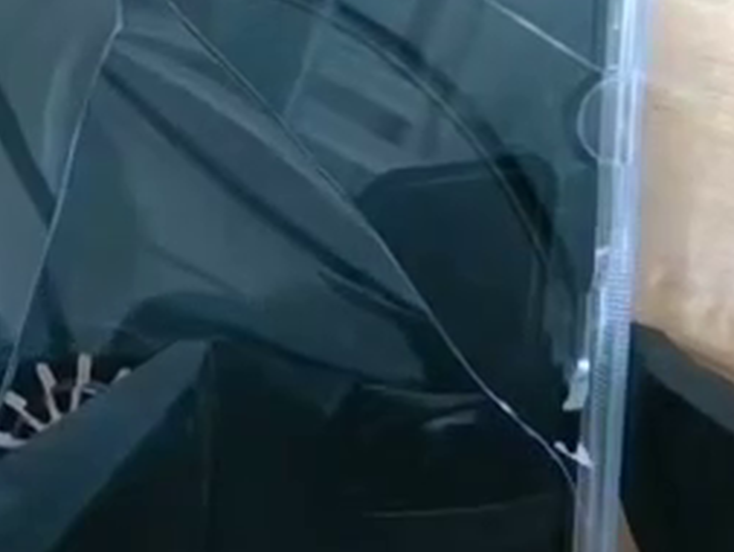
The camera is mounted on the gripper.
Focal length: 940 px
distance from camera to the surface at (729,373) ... 10.0 cm
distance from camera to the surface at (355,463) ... 10.4 cm
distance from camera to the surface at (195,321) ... 11.0 cm
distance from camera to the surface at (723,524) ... 8.4 cm
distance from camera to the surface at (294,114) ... 10.8 cm
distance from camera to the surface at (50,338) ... 11.5 cm
